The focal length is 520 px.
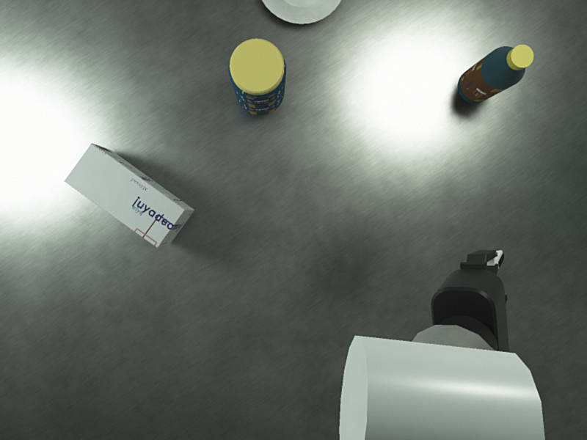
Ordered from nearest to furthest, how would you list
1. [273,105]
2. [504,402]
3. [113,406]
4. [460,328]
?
1. [504,402]
2. [460,328]
3. [273,105]
4. [113,406]

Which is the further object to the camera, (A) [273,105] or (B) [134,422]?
(B) [134,422]

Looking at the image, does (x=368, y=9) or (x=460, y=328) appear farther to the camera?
(x=368, y=9)

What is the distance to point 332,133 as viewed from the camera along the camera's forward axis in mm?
829

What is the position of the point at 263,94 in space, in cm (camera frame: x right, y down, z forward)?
(-4.1, -16.8, 68.9)

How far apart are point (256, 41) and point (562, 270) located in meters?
0.608

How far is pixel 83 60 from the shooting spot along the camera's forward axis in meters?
0.813

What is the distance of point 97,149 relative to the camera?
728 mm

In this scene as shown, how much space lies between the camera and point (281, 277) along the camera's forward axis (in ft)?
2.724

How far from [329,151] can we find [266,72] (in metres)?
0.197

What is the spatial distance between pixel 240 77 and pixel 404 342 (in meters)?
0.449

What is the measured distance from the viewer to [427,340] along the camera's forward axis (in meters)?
0.386

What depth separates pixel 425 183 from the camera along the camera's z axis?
83.6 centimetres

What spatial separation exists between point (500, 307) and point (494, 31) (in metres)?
0.557

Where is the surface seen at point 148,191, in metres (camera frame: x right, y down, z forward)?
(-0.205, -0.041, 0.732)

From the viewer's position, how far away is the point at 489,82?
0.732 m

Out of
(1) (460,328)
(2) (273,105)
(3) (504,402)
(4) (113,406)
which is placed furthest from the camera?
(4) (113,406)

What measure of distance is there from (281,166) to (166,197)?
0.194 m

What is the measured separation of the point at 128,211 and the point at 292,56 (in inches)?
13.95

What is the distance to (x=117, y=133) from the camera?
2.680 feet

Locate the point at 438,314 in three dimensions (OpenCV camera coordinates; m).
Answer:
(0.129, 0.084, 0.459)

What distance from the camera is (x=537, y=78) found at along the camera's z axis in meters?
0.840

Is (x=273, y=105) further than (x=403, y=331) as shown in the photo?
No
